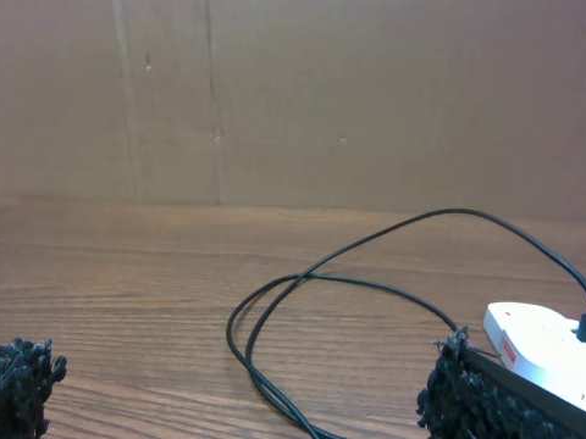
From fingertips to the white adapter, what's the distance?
10.8 inches

